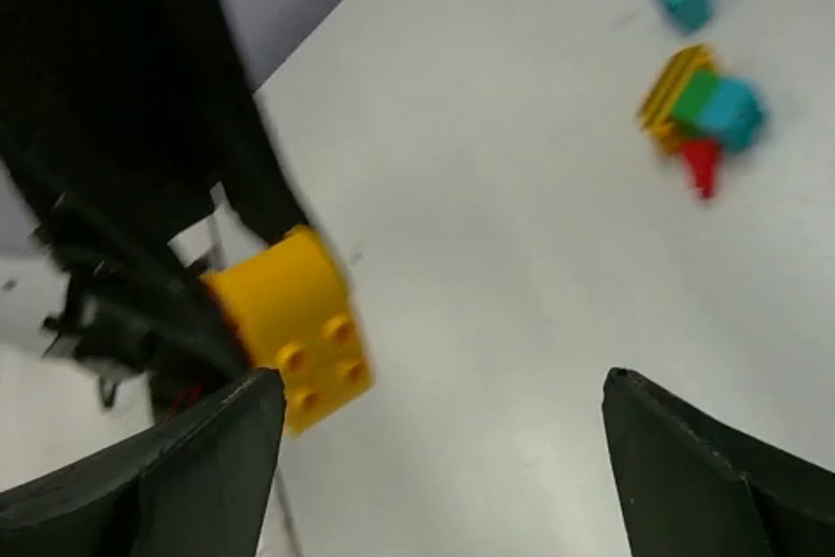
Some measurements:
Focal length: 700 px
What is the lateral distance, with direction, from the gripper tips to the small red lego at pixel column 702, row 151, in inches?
Right 6.0 inches.
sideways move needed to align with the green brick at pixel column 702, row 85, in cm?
Right 15.0 centimetres.
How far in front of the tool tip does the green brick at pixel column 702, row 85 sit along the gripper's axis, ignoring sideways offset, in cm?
About 27.0 centimetres.
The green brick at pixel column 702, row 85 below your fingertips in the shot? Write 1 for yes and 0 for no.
0.
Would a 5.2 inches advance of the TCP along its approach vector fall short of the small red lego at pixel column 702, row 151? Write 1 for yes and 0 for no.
1
